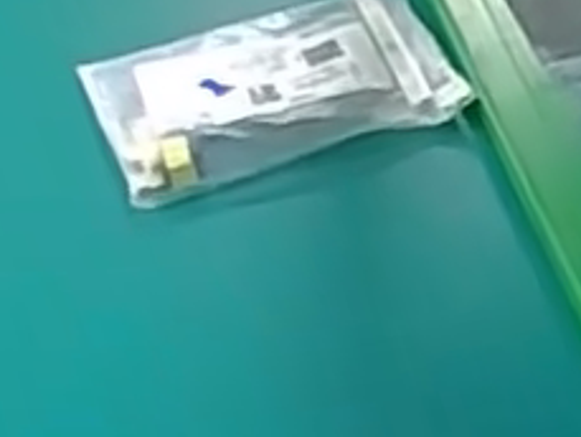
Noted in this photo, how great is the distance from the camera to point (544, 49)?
2.022 ft

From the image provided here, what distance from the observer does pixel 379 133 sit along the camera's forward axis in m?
0.610

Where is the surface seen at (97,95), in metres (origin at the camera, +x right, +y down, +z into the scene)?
(-0.079, -0.050, 0.642)

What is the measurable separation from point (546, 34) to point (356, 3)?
0.087 m

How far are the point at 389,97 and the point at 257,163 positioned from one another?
0.060 m

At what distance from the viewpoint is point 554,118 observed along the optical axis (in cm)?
60.6

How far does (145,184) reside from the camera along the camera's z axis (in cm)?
60.4

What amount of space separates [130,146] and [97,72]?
0.046m

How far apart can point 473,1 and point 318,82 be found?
0.251ft

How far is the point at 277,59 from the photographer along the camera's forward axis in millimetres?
634

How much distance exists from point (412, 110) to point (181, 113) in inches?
3.66

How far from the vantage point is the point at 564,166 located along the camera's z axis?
59.5cm

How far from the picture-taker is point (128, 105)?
0.637 meters

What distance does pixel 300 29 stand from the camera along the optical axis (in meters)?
0.648

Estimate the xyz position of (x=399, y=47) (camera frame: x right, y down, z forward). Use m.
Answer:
(0.045, -0.071, 0.638)

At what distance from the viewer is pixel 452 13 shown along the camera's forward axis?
64.1 cm

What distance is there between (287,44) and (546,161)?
12.0 centimetres

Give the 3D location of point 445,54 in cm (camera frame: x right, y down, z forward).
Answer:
(6.4, -6.8, 63.7)
